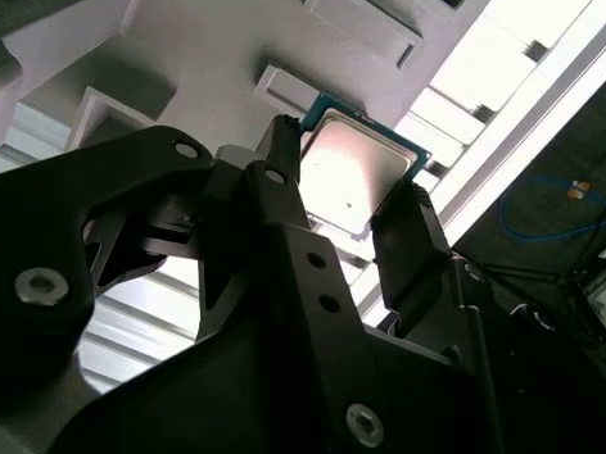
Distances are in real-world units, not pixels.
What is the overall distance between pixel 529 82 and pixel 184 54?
0.584 feet

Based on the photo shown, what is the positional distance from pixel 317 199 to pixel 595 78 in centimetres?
19.3

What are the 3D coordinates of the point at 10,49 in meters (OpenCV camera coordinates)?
(-0.079, -0.048, 0.136)

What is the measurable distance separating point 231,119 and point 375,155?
13.9 centimetres

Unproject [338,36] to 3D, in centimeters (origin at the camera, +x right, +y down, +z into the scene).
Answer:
(1.7, -9.2, 24.1)

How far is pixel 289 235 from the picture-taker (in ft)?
0.305

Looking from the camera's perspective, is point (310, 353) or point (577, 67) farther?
point (577, 67)

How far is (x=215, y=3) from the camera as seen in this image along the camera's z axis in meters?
0.235

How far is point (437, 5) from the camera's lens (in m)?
0.225

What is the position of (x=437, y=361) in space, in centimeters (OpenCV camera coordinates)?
(2.4, 2.4, 9.0)

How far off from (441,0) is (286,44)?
2.93 inches

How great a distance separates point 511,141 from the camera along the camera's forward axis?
279 millimetres

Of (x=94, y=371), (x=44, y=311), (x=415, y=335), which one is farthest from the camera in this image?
(x=94, y=371)

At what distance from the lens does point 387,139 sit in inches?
5.81

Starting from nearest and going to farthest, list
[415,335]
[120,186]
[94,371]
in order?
1. [120,186]
2. [415,335]
3. [94,371]

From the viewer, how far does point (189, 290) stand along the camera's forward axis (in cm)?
34.9

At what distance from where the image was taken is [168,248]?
11.7 centimetres

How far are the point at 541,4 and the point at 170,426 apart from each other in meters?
0.256

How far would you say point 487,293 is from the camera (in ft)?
0.381

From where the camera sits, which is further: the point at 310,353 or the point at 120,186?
the point at 120,186

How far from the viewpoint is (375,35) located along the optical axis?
0.765 feet

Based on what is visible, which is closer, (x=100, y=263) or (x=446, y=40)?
(x=100, y=263)

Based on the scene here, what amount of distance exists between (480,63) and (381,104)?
54mm
